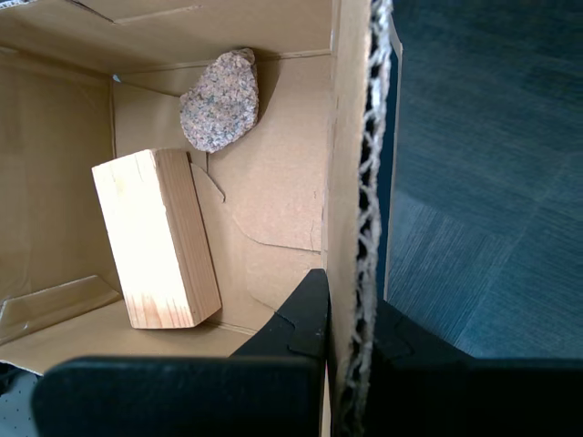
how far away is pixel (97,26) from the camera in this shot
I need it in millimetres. 186mm.
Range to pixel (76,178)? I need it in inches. 10.1in.
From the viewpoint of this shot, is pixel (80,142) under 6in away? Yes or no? No.
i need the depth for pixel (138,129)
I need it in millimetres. 268mm.
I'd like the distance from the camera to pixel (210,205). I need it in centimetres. 25.7cm.
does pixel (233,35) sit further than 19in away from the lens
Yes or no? No.
